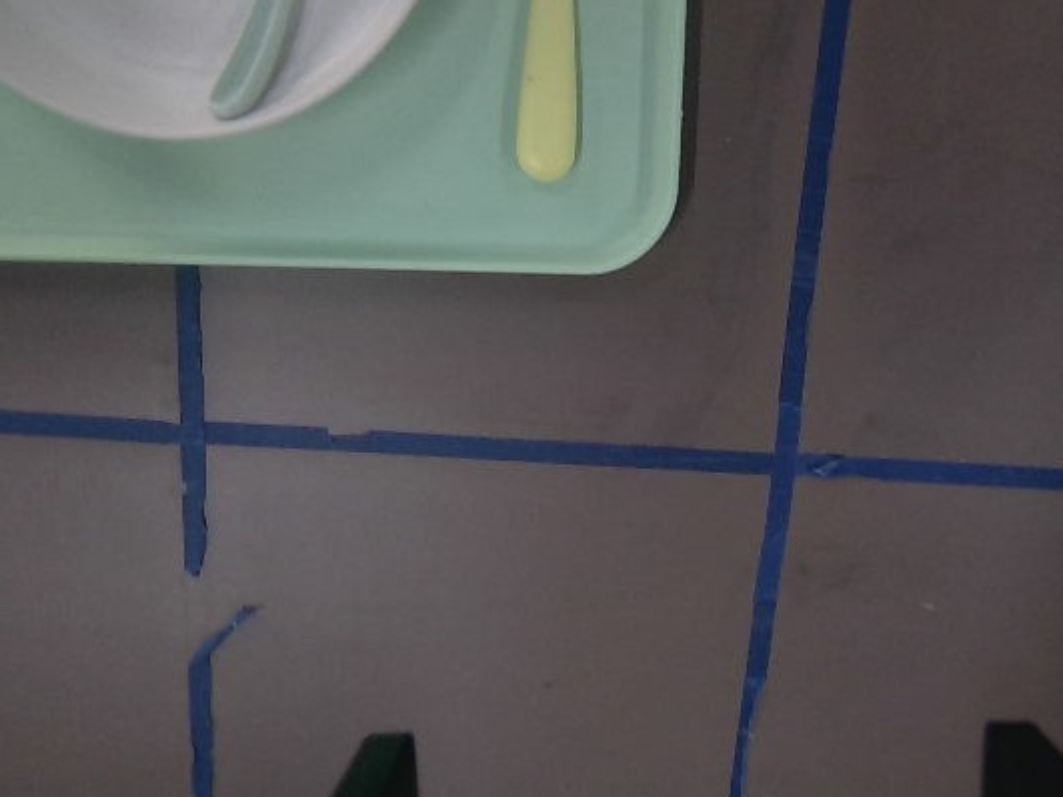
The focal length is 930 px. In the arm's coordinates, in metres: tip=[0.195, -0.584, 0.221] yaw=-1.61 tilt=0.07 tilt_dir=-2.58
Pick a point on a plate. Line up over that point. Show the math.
Plate: at (107, 25)
Spot straight below the gripper: (634, 463)
Gap right in the image: about -0.188 m
Gap up in the image: about 0.172 m
Image right, in the arm's axes = (cos(yaw), sin(yaw)) = (cos(-1.61), sin(-1.61)) = (-0.039, -0.999)
Image up, in the arm's axes = (-sin(yaw), cos(yaw)) = (0.999, -0.039)
Move = gap right * image right + gap up * image up = -0.188 * (-0.039, -0.999) + 0.172 * (0.999, -0.039) = (0.179, 0.181) m
New position = tip + move = (0.195, -0.584) + (0.179, 0.181) = (0.374, -0.403) m
Distance to move = sqrt(0.179^2 + 0.181^2) = 0.255 m
Lined up before the move (within 0.02 m)? 0.255 >= 0.02, so no
